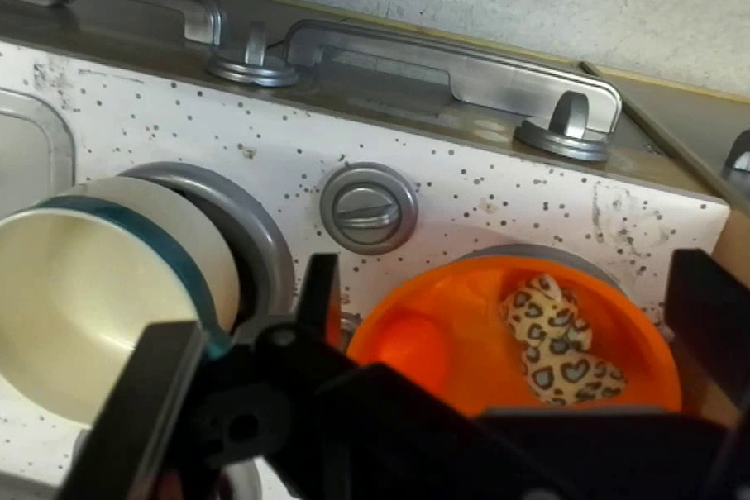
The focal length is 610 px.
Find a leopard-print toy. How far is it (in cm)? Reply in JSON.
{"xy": [565, 356], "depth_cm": 28.6}
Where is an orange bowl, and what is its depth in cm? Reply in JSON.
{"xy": [471, 377], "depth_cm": 34.3}
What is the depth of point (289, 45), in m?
0.413
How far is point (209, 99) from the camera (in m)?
0.327
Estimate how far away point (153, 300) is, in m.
0.350
